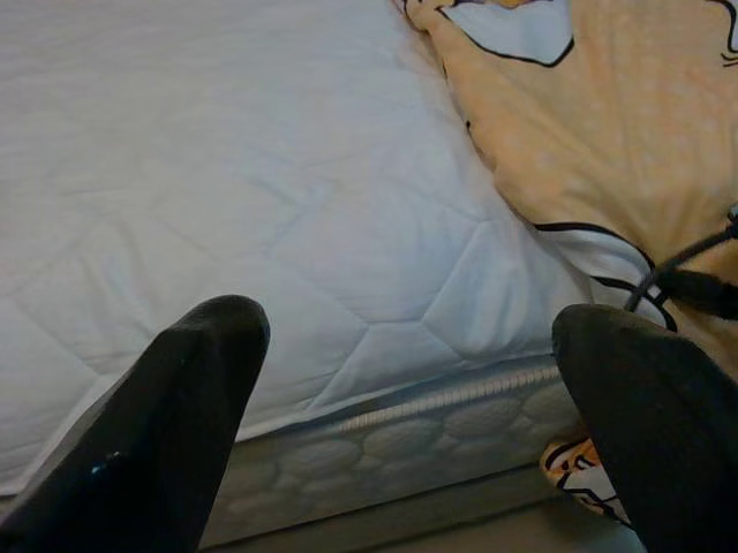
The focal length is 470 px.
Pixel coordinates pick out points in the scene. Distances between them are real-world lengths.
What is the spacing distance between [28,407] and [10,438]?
2.2 centimetres

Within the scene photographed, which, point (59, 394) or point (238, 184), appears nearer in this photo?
point (59, 394)

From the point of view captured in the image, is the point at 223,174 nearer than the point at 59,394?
No

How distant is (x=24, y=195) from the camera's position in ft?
1.25

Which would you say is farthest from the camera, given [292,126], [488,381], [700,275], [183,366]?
[292,126]

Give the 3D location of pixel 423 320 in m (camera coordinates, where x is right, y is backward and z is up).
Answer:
(0.034, -0.323, -0.029)

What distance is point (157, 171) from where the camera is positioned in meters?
0.39

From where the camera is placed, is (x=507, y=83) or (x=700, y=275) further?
(x=507, y=83)

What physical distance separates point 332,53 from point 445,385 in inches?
13.67

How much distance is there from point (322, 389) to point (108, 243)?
19.2cm

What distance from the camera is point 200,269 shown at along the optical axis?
33.0cm

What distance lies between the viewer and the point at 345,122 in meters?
0.40

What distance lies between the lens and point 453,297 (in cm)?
32.6

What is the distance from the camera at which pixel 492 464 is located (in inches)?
18.55

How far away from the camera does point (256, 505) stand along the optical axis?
0.41 m

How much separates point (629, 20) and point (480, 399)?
1.231ft

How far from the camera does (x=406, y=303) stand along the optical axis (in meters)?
0.32

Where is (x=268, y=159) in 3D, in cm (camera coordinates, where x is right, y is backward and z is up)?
(-8.7, -38.6, 9.9)

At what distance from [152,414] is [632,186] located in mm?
336

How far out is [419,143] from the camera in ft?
1.25

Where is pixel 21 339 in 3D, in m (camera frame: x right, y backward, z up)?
(-0.235, -0.310, -0.040)

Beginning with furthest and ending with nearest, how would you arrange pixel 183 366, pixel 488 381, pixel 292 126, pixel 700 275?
pixel 292 126, pixel 488 381, pixel 700 275, pixel 183 366

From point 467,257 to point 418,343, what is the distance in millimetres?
70
